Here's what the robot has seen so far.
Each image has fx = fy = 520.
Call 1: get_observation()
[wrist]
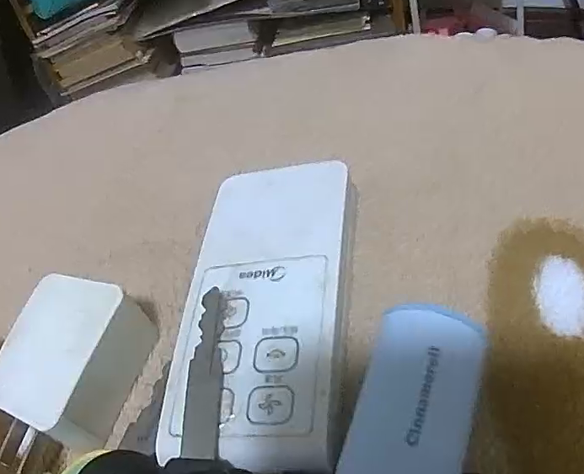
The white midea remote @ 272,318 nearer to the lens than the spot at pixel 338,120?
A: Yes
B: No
A
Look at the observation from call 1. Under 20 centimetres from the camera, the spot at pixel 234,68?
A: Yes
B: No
B
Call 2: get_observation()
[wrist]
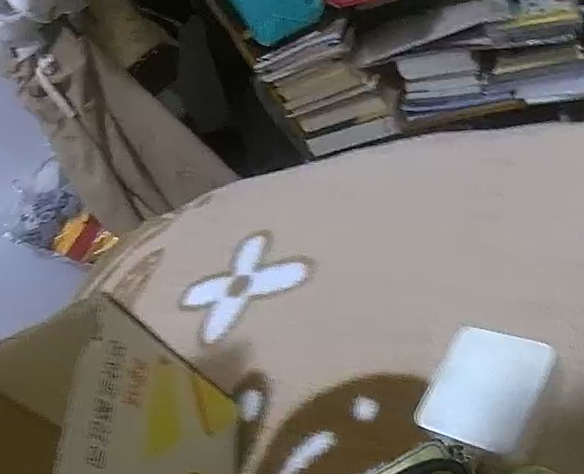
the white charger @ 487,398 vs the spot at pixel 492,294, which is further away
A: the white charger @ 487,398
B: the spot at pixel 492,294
B
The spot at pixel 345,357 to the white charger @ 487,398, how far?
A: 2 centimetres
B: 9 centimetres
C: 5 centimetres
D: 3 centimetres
B
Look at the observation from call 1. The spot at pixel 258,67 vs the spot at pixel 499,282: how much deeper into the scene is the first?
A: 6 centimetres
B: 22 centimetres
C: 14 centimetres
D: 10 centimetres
C
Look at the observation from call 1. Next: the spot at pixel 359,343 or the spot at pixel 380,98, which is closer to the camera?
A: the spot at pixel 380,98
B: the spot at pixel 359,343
B
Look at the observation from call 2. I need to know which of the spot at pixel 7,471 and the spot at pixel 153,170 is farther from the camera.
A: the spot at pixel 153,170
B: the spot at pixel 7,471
A
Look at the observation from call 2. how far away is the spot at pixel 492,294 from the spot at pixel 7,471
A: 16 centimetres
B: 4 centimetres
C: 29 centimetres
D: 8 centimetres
C
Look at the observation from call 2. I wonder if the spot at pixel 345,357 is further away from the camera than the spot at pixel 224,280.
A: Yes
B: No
B
